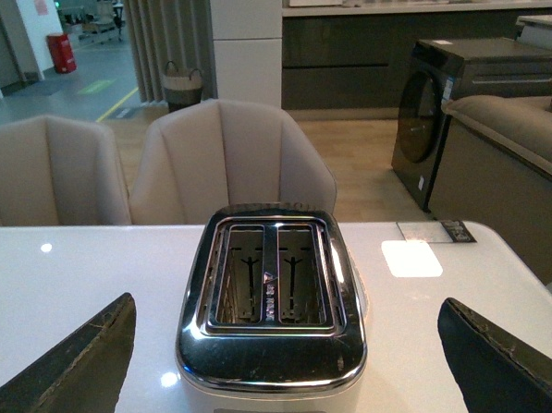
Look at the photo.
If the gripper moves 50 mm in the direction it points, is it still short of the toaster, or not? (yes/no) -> Yes
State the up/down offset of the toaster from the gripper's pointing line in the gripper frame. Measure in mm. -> I'd say 148 mm down.
